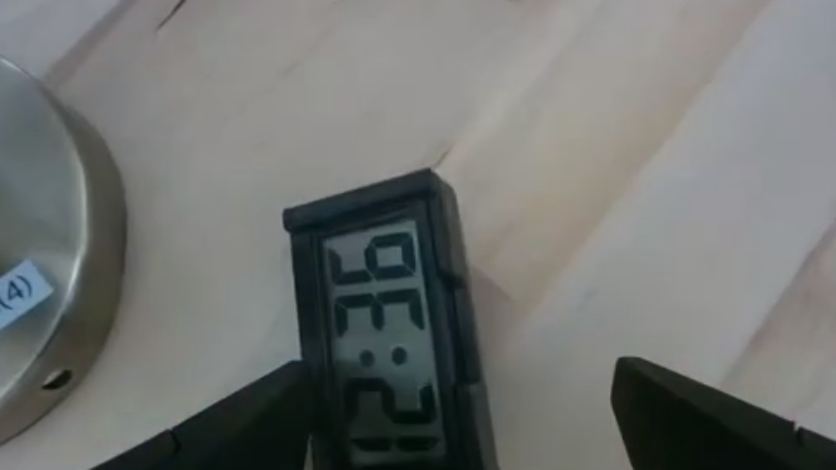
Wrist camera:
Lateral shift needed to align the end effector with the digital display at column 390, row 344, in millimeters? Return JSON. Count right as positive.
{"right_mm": -16}
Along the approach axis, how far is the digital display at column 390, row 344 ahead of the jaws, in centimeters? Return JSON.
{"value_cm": 0.7}
